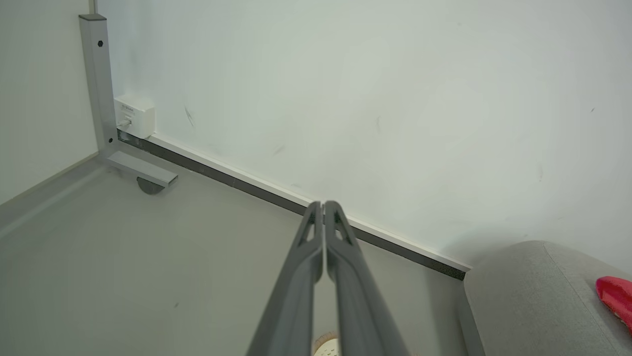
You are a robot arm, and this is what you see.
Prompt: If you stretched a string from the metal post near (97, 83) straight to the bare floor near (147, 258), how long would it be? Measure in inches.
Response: 14.8 inches

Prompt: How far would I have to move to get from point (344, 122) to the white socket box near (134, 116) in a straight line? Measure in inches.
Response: 21.8 inches

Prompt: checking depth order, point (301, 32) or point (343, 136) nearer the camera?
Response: Point (301, 32)

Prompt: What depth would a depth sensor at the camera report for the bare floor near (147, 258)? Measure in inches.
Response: 20.1 inches

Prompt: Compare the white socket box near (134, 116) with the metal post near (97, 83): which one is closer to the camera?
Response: The metal post

